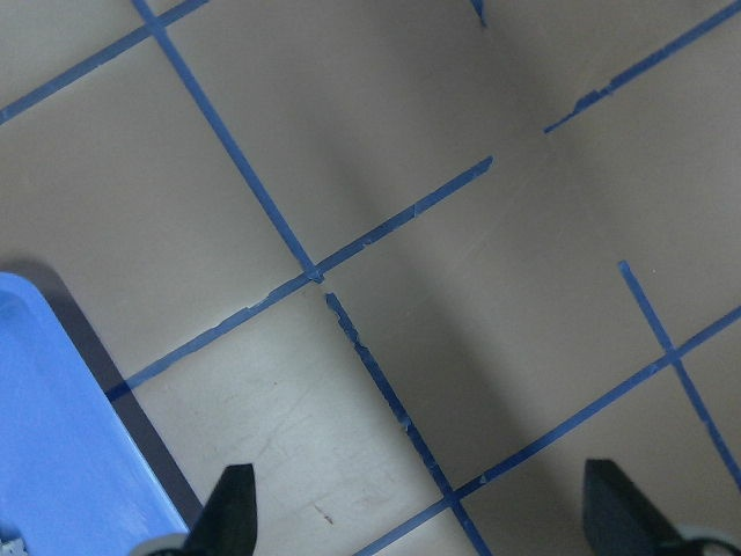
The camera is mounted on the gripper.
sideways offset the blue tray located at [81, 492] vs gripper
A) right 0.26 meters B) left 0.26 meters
B
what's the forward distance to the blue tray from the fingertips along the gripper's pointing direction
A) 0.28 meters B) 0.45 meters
A
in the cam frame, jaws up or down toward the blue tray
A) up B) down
B
